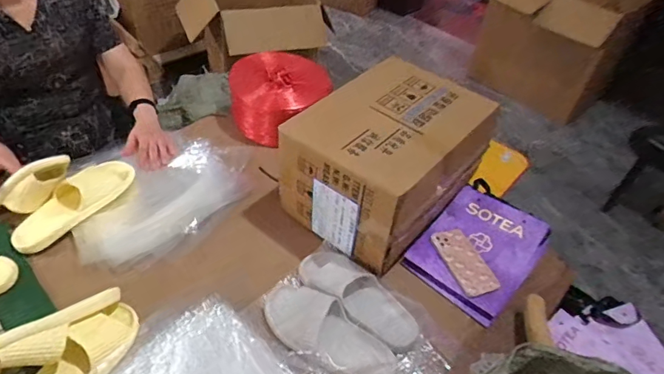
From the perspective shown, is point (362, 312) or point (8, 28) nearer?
point (362, 312)

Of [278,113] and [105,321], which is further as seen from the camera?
[278,113]

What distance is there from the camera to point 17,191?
2.952 ft

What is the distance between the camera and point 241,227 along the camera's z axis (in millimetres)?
960

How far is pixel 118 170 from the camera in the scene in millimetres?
968

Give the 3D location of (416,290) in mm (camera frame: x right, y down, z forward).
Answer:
(165, 203, 912)

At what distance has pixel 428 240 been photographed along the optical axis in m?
0.97

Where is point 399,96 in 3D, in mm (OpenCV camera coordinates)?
(137, -183, 943)

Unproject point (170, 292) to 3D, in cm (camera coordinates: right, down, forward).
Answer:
(-31.1, 20.4, 89.5)

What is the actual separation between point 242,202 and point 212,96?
58.3 centimetres

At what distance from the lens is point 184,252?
911 millimetres

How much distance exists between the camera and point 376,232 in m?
0.85

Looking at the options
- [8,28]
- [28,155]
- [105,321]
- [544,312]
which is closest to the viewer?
[105,321]

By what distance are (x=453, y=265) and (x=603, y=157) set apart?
1905 millimetres

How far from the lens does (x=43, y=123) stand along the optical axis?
1.15m

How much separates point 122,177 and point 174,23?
4.325 ft

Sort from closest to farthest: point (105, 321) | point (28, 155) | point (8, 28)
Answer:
1. point (105, 321)
2. point (8, 28)
3. point (28, 155)

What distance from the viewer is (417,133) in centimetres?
87.2

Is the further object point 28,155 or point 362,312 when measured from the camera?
point 28,155

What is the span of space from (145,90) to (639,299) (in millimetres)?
1819

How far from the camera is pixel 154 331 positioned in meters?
0.79

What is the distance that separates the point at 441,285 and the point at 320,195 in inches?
11.65

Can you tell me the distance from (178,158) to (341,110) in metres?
0.42
